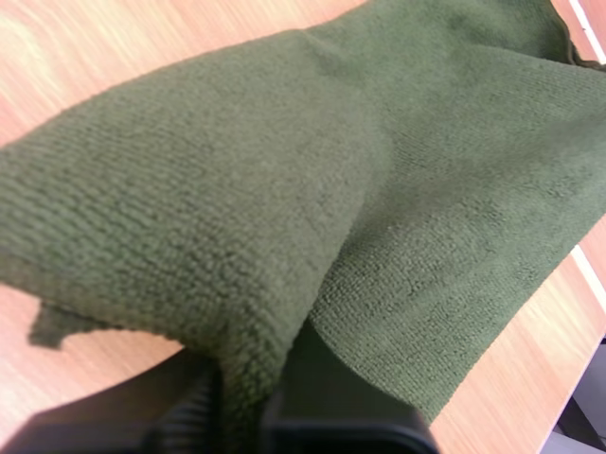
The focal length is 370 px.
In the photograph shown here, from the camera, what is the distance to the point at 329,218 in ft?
0.42

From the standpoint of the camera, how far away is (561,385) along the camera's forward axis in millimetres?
264

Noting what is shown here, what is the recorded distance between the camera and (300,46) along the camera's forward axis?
0.554 ft

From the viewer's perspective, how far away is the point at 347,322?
0.435 feet

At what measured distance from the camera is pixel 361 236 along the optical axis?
5.89 inches

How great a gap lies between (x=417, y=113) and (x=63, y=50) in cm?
16.6

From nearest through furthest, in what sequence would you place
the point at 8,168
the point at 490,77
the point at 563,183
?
the point at 8,168 < the point at 563,183 < the point at 490,77

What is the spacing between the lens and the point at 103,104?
104 mm

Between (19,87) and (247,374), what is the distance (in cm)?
15.2

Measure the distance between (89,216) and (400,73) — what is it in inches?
6.68

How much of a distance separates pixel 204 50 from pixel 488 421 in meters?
0.27

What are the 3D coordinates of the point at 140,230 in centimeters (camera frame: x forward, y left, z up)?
(8.9, 4.1, -0.1)

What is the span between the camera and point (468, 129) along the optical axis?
7.68 inches

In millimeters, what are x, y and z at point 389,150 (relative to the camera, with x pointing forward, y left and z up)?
(178, -39, 36)

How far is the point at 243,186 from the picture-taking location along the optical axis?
0.11 m

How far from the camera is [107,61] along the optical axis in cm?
16.2

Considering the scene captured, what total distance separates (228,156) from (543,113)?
0.18 meters

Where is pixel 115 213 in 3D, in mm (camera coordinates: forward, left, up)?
(88, 47, 3)

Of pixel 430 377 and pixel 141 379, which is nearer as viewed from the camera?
pixel 141 379

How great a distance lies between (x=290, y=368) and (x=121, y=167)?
2.55 inches

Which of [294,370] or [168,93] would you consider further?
[168,93]

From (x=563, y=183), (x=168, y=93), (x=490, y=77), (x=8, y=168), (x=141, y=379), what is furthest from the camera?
(x=490, y=77)

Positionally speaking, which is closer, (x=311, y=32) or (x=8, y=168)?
(x=8, y=168)
